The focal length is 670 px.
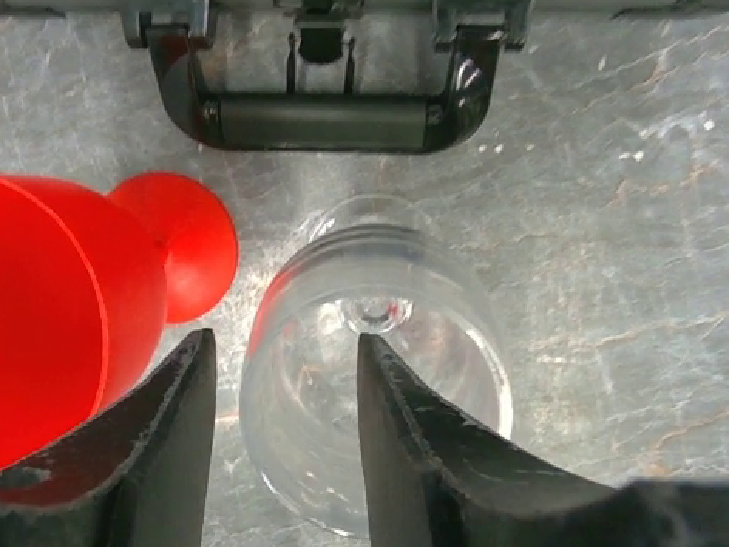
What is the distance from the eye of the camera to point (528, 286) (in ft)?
1.045

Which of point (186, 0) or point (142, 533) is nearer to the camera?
point (142, 533)

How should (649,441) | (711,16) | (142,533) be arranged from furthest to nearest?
(649,441) → (711,16) → (142,533)

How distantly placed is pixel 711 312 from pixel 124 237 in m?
0.265

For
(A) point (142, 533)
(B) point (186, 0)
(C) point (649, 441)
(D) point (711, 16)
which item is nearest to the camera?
(A) point (142, 533)

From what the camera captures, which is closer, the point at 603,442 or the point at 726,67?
the point at 726,67

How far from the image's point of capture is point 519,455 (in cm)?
8.6

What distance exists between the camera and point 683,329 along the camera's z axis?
32.2cm

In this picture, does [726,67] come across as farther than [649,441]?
No

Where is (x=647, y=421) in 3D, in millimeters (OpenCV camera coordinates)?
(133, 70, 330)

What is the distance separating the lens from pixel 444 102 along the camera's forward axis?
0.277 meters

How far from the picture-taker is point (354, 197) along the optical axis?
1.023 ft

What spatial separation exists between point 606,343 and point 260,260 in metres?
0.167

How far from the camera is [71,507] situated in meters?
0.054

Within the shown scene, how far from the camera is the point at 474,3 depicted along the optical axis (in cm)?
24.8

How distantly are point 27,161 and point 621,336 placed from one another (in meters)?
0.295

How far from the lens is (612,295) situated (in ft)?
1.047

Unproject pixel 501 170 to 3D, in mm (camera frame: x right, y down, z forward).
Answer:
(61, -47, 309)

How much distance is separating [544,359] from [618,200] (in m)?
0.080

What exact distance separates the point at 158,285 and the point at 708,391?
260 mm

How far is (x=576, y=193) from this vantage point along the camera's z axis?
1.019 ft

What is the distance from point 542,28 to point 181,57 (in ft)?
0.512

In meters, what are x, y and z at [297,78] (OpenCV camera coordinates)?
(-0.030, -0.086, 0.290)
